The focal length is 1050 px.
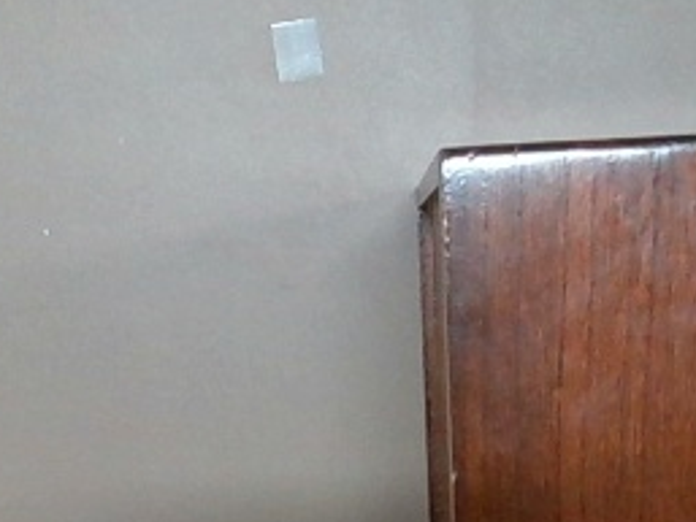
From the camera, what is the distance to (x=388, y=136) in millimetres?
573

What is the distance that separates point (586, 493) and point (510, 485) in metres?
0.027

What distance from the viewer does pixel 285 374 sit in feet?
1.878

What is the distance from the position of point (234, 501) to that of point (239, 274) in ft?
0.413

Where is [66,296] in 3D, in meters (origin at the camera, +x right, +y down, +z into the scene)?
(-0.154, 0.020, 0.574)

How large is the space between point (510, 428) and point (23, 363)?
0.316 m

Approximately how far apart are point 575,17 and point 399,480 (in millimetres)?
261

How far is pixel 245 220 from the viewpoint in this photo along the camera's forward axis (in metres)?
0.573

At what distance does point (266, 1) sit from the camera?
0.573 meters

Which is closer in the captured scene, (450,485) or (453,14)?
(450,485)

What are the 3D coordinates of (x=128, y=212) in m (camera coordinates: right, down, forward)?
(-0.119, -0.025, 0.573)

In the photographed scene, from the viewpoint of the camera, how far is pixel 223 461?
0.572 meters

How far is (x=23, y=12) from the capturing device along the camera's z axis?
22.60 inches

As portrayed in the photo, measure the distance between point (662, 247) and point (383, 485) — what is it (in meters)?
0.259

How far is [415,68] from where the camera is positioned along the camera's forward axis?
1.879 ft

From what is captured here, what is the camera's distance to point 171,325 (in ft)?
1.881

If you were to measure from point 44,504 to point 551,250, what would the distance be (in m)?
0.347

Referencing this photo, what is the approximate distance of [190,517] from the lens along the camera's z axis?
22.54 inches

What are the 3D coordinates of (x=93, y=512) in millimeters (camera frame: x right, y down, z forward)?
(-143, 141, 573)
